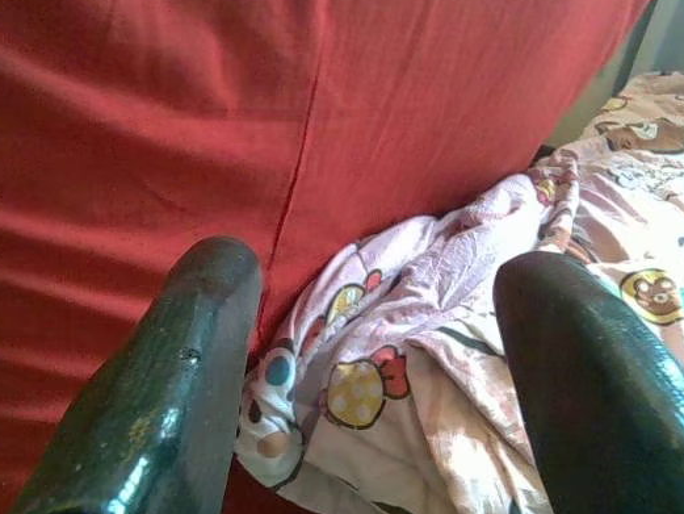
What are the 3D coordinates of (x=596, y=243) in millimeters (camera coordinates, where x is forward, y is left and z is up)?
(714, -344, 18)

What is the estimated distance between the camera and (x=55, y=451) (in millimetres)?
56

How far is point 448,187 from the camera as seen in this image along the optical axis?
2.330ft

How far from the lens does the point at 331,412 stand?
51.0 cm

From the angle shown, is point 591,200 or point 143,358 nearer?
point 143,358

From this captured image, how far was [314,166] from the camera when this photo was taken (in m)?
0.41

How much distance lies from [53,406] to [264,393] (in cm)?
20.3

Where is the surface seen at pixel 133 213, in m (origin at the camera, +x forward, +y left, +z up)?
(0.296, 0.117, 0.024)

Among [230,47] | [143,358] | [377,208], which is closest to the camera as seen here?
[143,358]

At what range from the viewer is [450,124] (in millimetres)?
562

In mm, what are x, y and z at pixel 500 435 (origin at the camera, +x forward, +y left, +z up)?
(466, -138, -156)

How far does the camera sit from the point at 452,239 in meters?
0.63

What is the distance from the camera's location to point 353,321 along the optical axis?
0.57 m

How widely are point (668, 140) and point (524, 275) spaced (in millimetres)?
1102

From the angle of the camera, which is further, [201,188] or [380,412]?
[380,412]

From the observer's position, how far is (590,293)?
0.257ft

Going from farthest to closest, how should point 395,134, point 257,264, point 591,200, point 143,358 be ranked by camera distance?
point 591,200 → point 395,134 → point 257,264 → point 143,358

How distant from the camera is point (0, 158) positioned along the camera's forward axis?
229 mm

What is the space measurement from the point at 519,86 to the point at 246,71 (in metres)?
0.42

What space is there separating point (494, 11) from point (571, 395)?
1.496ft

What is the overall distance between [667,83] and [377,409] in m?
1.18

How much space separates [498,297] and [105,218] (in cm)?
24.1
